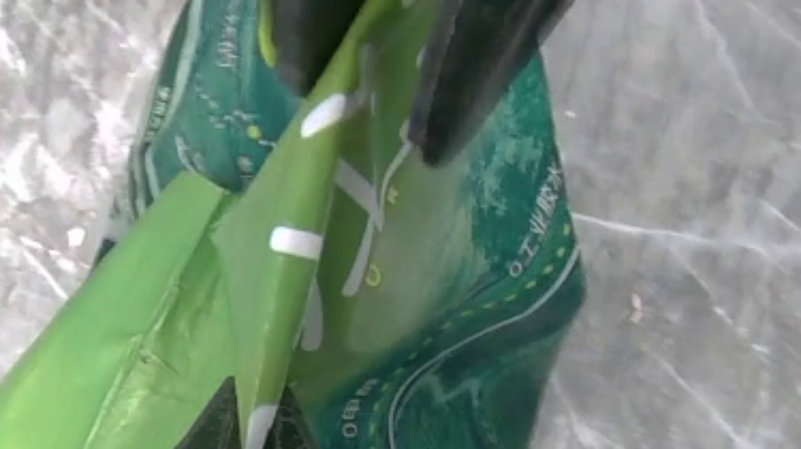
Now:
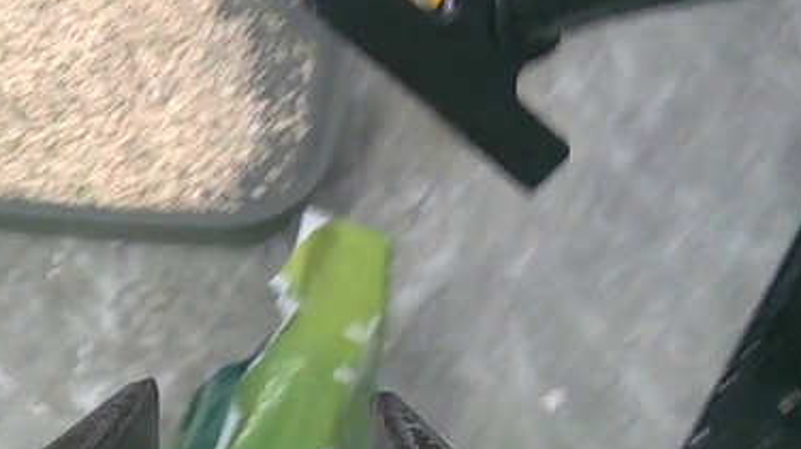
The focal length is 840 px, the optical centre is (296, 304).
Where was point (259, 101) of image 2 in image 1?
out of view
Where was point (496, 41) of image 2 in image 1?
moved
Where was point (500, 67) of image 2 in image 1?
moved
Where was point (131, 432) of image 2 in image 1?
on the gripper
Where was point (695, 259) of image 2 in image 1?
out of view
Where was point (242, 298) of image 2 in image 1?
out of view
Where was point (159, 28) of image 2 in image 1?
out of view
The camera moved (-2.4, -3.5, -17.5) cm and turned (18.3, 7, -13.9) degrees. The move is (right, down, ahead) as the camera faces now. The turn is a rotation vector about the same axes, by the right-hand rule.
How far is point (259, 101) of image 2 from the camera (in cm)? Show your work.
Match in image 1: out of view, so can't triangulate
Depth ~ 55.1 cm
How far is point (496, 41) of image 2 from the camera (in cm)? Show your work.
Match in image 1: it moved, so can't triangulate
Depth ~ 24.6 cm
